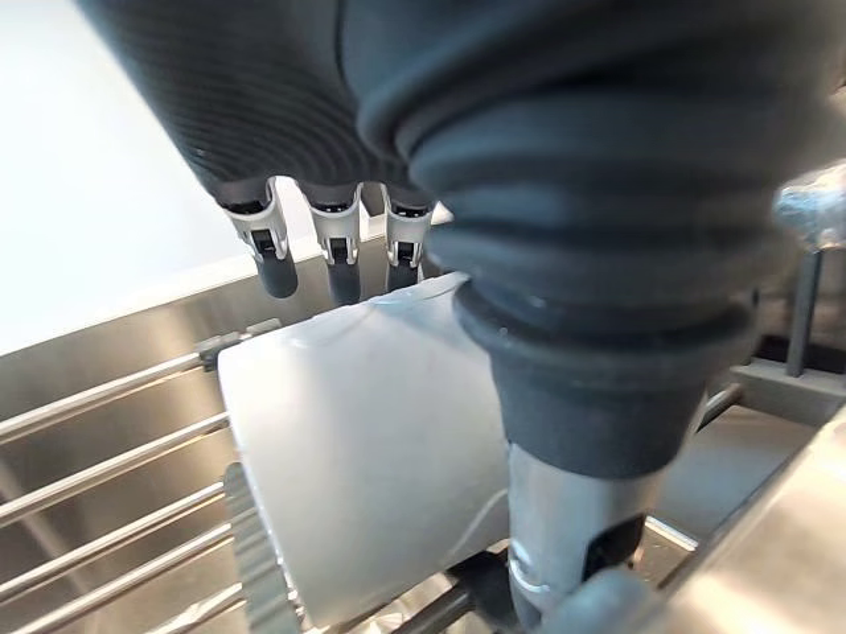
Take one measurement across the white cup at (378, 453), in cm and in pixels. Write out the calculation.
True span ≈ 6.2 cm
Edge pixels: (333, 311), (419, 581)
Span in the image = √((419 - 333)² + (581 - 311)²) = 283 px
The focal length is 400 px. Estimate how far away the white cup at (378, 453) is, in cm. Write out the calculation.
Depth = focal length × true span / span in the image = 400 × 6.2 / 283 = 8.8 cm
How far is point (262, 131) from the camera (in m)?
0.069
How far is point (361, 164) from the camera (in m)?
0.079
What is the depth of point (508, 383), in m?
0.066
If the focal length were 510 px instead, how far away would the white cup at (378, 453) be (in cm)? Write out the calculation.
Depth = focal length × true span / span in the image = 510 × 6.2 / 283 = 11.2 cm
